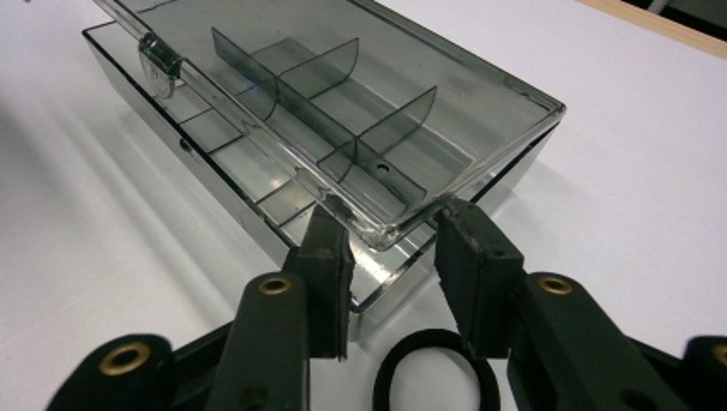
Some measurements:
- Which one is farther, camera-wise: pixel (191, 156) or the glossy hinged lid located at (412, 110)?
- Between pixel (191, 156) and the glossy hinged lid located at (412, 110), the object deeper in the scene is the glossy hinged lid located at (412, 110).
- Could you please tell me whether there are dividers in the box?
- Yes, there are dividers in the box.
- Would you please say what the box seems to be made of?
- The box seems to be made of see-through plastic.
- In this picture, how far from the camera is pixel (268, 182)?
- From the viewpoint of this photo, pixel (268, 182) is 182 millimeters away.
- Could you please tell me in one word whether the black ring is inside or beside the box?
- Beside
